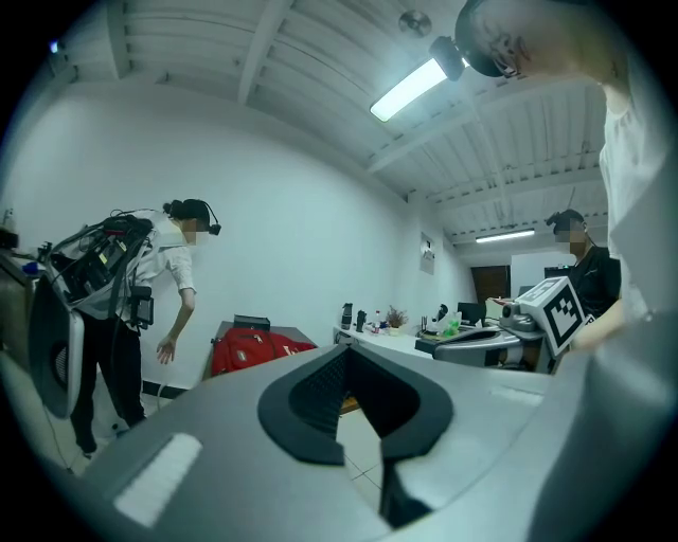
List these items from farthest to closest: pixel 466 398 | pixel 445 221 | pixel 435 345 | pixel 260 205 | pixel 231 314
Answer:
1. pixel 445 221
2. pixel 260 205
3. pixel 231 314
4. pixel 435 345
5. pixel 466 398

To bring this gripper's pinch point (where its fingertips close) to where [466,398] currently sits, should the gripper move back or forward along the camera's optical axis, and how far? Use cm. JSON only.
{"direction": "back", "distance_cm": 6.7}

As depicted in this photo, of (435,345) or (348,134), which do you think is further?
(348,134)

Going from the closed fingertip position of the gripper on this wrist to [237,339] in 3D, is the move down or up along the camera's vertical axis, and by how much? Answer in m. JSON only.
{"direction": "down", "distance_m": 0.184}

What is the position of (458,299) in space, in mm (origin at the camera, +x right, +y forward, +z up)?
(2894, 3430, -725)

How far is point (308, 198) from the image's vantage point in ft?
4.70

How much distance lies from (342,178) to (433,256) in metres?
1.84

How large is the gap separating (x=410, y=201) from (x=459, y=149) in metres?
1.07

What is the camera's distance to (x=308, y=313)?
1373 millimetres

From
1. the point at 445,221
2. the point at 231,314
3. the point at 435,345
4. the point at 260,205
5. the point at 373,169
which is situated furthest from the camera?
the point at 445,221

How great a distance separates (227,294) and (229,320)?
0.622 ft

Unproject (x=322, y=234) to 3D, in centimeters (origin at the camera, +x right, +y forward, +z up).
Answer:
(-18.0, 149.6, 33.9)

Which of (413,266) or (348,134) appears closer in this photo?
(348,134)

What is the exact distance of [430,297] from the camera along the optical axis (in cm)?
226.7

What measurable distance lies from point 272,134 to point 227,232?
1092 millimetres

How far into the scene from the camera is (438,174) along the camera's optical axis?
1.88m

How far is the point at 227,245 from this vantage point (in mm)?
1034

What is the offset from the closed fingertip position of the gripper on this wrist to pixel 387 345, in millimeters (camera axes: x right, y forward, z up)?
(316, 941, -486)

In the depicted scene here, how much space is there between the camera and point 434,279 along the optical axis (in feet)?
7.78

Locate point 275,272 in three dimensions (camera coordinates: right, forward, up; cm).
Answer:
(-52.8, 123.5, -2.1)

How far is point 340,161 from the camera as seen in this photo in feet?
5.55

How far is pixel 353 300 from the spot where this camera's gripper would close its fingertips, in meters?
1.58

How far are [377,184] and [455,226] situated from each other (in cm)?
230.0

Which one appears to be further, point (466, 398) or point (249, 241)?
point (249, 241)

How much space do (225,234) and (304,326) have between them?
98.9cm

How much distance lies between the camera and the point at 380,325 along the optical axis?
55.58 inches

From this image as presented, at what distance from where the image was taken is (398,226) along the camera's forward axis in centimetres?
222.6
